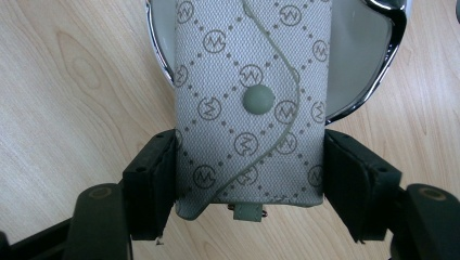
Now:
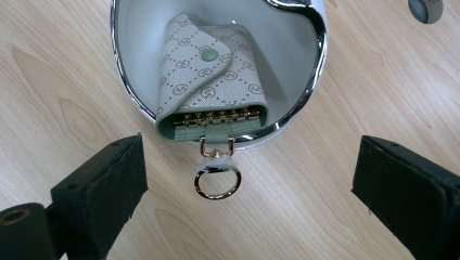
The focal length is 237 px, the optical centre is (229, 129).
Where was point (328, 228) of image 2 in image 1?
[311, 208]
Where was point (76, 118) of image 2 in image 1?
[76, 59]
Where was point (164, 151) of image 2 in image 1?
[172, 113]
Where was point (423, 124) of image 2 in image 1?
[421, 129]
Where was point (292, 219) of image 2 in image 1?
hidden
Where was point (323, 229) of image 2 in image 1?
[307, 208]
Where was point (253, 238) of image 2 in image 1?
hidden
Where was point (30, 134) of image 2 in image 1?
[19, 68]
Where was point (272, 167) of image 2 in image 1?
hidden
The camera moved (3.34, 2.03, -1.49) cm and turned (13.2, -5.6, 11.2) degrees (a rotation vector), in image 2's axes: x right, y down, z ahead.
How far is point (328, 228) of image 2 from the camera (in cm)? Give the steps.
In image 1: (311, 208)
Lens distortion: small
Corrected for the turn = (311, 208) rotated by (-13.2, 5.6, -11.2) degrees = (371, 256)
Disparity in x = 371 − 328 = 43 px
Pixels from centre = 371 − 229 = 142 px
Depth = (focal length × move right − pixels from centre × move ahead) / disparity = (237 × 3.34 − 142 × (-1.49)) / 43 = (791.58 − (-211.58)) / 43 = 1003.16 / 43 = 23.3 cm
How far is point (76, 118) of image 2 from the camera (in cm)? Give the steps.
In image 1: (76, 59)
Lens distortion: small
Corrected for the turn = (76, 59) rotated by (-13.2, 5.6, -11.2) degrees = (106, 143)
Disparity in x = 106 − 76 = 30 px
Pixels from centre = 106 − 229 = -123 px
Depth = (focal length × move right − pixels from centre × move ahead) / disparity = (237 × 3.34 − (-123) × (-1.49)) / 30 = (791.58 − 183.27) / 30 = 608.31 / 30 = 20.3 cm
